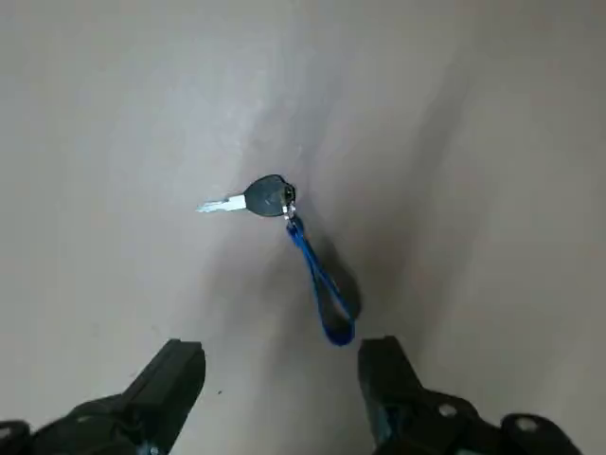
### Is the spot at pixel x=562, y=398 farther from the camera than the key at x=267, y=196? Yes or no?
yes

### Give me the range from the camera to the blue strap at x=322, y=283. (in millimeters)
263 mm from the camera.

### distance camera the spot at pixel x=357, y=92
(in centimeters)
It's roughly 24.2 cm from the lens.

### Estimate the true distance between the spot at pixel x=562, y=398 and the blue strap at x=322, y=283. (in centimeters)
Roughly 21.9 cm in a straight line.

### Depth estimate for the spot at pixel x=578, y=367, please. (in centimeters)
It's 28.7 cm away.

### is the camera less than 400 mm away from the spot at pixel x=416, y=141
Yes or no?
yes

